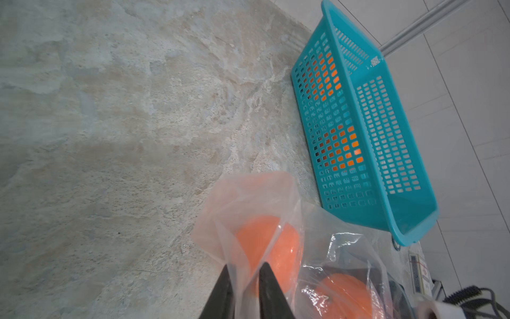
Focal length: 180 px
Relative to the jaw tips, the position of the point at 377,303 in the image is lower.
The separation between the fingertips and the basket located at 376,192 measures 8.1 inches.
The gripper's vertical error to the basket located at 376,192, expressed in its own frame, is 1.5 inches down.
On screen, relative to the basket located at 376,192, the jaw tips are lower.
